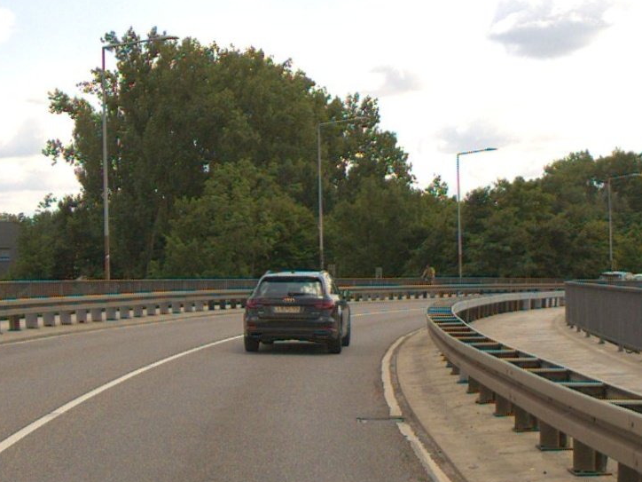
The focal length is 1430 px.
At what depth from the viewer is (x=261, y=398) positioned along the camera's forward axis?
17.1m

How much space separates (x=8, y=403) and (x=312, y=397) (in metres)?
3.88

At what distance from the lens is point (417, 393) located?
1725cm

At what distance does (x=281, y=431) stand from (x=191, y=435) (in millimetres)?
945

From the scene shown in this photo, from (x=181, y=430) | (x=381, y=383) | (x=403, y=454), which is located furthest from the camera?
(x=381, y=383)

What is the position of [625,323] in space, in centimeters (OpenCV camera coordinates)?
(479, 125, 2312)

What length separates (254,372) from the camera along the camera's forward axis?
21.1m

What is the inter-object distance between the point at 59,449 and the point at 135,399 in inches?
184

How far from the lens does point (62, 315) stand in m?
34.5

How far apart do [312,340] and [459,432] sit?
41.3ft

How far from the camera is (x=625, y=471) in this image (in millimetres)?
9038

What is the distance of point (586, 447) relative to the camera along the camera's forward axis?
10.3 meters

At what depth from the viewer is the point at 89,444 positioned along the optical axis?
12.4 metres

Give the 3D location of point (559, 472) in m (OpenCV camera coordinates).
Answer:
(1.69, 1.56, 10.31)

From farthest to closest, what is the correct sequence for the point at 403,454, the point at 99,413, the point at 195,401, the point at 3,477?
1. the point at 195,401
2. the point at 99,413
3. the point at 403,454
4. the point at 3,477

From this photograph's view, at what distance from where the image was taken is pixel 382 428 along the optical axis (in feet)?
46.5

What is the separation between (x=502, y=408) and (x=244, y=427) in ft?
8.50

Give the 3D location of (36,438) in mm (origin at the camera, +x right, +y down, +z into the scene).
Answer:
(-2534, 1683, 12590)

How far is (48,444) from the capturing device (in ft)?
40.1

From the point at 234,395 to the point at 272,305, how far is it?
788 centimetres

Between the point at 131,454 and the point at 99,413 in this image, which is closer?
the point at 131,454

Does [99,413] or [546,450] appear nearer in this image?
[546,450]

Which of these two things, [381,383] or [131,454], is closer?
[131,454]
